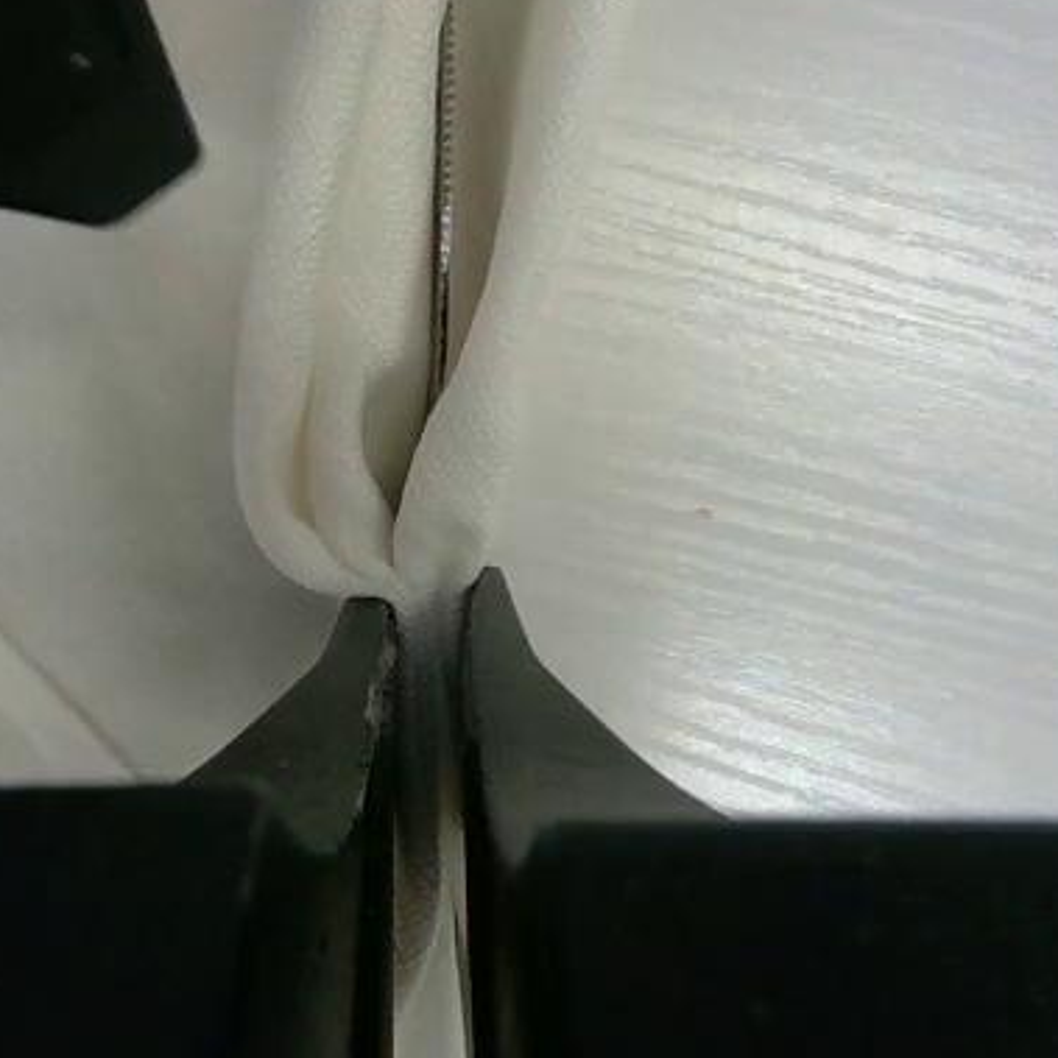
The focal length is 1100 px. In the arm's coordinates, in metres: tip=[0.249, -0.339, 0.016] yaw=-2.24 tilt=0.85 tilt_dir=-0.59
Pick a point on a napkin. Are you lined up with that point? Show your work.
Napkin: pixel (344, 261)
Spot straight below the gripper: (435, 589)
Gap right in the picture ≈ -0.009 m
Gap up in the picture ≈ 0.044 m
Picture right, in the arm's axes = (cos(yaw), sin(yaw)) = (cos(-2.24), sin(-2.24)) = (-0.620, -0.784)
Picture up, in the arm's axes = (-sin(yaw), cos(yaw)) = (0.784, -0.620)
Move = gap right × picture right + gap up × picture up = -0.009 × (-0.620, -0.784) + 0.044 × (0.784, -0.620) = (0.040, -0.020) m
Target = tip + move = (0.249, -0.339) + (0.040, -0.020) = (0.289, -0.359) m
Distance to move = √(0.040² + (-0.020)²) = 0.045 m
Lined up (within 0.02 m)? 0.045 ≥ 0.02, so no
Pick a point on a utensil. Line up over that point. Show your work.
Utensil: pixel (445, 205)
Spot straight below the gripper: (435, 589)
Gap right in the picture ≈ 0.003 m
Gap up in the picture ≈ 0.053 m
Picture right, in the arm's axes = (cos(yaw), sin(yaw)) = (cos(-2.24), sin(-2.24)) = (-0.620, -0.784)
Picture up, in the arm's axes = (-sin(yaw), cos(yaw)) = (0.784, -0.620)
Move = gap right × picture right + gap up × picture up = 0.003 × (-0.620, -0.784) + 0.053 × (0.784, -0.620) = (0.040, -0.035) m
Target = tip + move = (0.249, -0.339) + (0.040, -0.035) = (0.289, -0.374) m
Distance to move = √(0.040² + (-0.035)²) = 0.053 m
Lined up before moving (within 0.02 m)? 0.053 ≥ 0.02, so no
